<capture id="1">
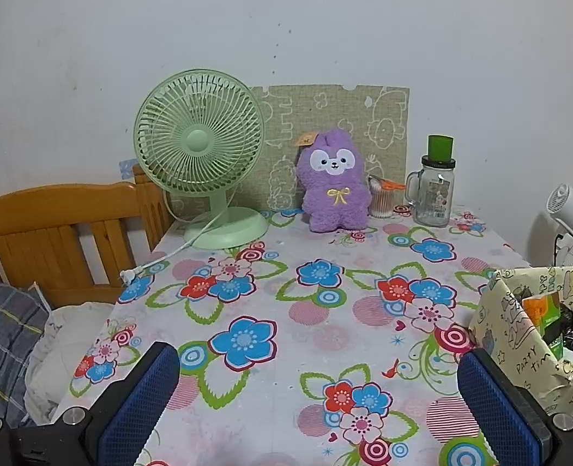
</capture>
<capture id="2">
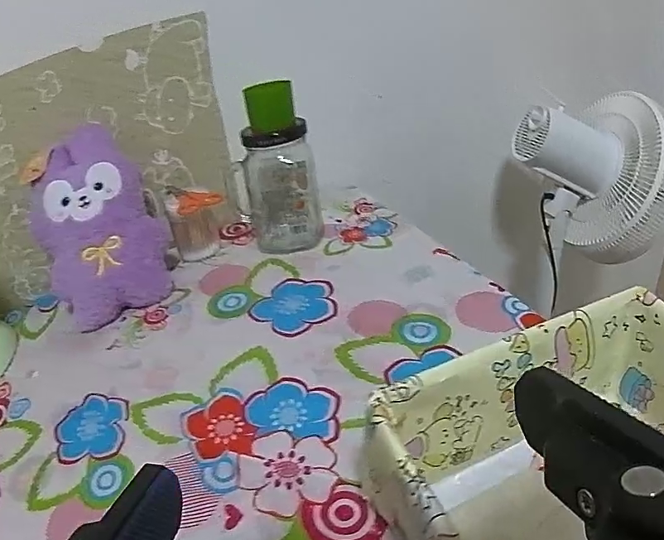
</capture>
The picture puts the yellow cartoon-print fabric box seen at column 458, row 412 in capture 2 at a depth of 25.8cm.
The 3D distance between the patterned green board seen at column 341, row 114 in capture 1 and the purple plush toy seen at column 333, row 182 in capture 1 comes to 18.0cm.
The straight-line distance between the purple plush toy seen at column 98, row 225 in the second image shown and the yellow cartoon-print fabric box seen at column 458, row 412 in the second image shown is 41.3cm.
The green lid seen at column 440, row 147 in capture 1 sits 60.4cm from the camera.
